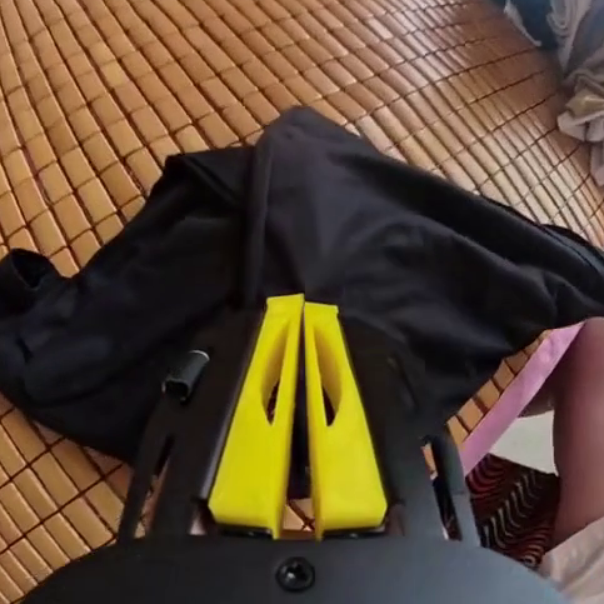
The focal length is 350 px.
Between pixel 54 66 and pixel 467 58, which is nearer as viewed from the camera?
pixel 54 66

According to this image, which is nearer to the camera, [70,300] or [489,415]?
[70,300]

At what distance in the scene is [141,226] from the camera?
0.23 m

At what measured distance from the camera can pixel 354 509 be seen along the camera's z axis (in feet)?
0.20

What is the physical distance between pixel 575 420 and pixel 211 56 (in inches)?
22.49

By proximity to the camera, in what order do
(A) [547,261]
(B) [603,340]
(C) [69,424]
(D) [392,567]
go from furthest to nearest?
(B) [603,340] > (A) [547,261] > (C) [69,424] > (D) [392,567]

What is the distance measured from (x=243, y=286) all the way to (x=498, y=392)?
248 mm

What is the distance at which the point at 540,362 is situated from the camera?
32.0cm

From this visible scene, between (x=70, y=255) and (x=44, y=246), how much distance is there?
2.7 cm

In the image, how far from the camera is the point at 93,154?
261mm

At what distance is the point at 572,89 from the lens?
1.279ft

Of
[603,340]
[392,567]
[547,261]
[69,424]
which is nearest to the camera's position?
[392,567]

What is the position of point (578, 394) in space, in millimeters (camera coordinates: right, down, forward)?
(335, 114, 340)

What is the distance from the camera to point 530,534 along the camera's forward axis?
11.67 inches

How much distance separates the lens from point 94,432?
20.1 cm

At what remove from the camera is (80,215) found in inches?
9.88

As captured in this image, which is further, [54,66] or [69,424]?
[54,66]

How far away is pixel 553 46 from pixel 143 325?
722 millimetres

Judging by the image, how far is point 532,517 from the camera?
31.3cm

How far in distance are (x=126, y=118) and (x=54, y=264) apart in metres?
0.14

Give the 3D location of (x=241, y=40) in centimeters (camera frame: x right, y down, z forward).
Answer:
(-6.6, -27.8, 31.2)

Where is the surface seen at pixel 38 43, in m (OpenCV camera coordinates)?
(-0.305, -0.294, 0.268)

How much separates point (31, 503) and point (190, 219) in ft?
0.84
